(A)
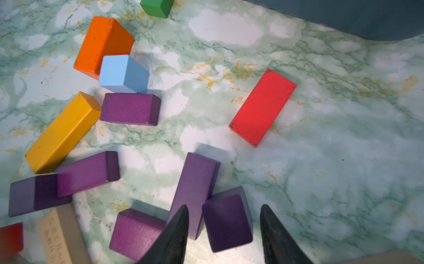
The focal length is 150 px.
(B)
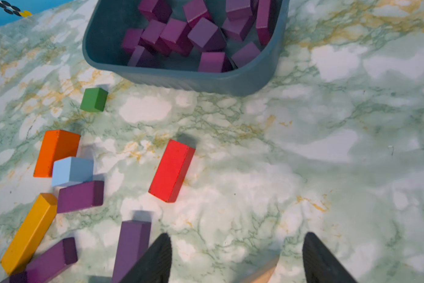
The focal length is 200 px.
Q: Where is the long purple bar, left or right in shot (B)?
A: Left
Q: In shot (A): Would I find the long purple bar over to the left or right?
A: Left
